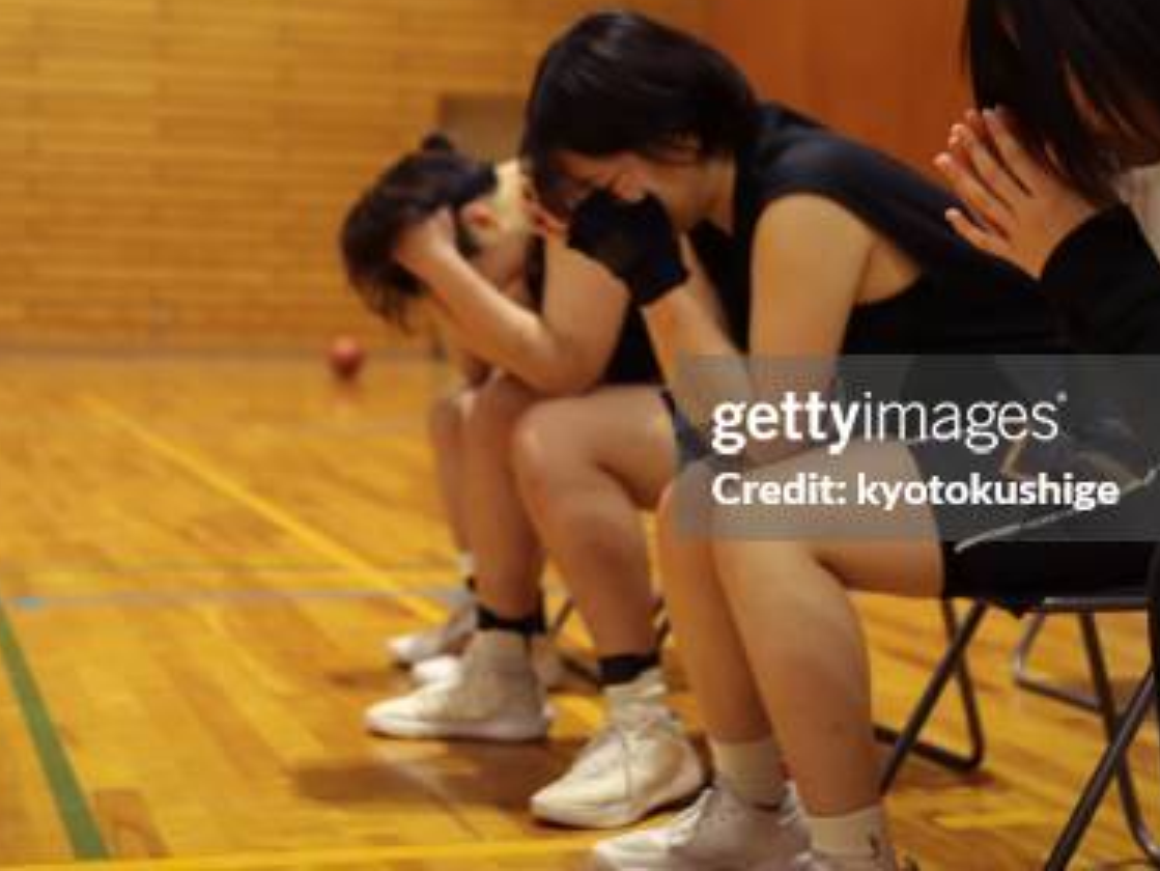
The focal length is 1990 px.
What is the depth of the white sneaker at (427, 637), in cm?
321.3
